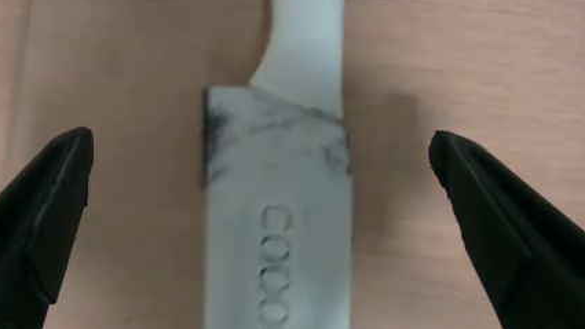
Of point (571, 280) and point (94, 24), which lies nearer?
point (571, 280)

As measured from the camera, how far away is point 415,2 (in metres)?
0.186

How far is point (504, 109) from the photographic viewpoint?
189mm

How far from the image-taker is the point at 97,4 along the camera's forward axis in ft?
0.540

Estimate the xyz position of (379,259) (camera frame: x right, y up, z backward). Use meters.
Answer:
(0.031, -0.035, -0.173)

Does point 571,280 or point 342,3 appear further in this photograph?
point 342,3

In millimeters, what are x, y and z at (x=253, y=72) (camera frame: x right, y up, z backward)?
(-15, 36, -173)

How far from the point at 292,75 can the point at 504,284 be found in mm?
90

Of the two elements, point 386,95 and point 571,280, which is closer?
point 571,280

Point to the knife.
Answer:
(280, 251)

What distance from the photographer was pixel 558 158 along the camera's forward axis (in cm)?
19.0

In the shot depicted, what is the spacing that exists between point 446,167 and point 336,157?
0.036 meters

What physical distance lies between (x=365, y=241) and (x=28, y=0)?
15.8 cm

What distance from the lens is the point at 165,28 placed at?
0.555 ft

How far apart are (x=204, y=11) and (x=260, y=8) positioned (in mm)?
23

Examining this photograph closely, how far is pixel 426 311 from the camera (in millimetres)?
173

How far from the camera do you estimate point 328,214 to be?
0.155 m

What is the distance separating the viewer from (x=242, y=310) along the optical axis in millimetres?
147
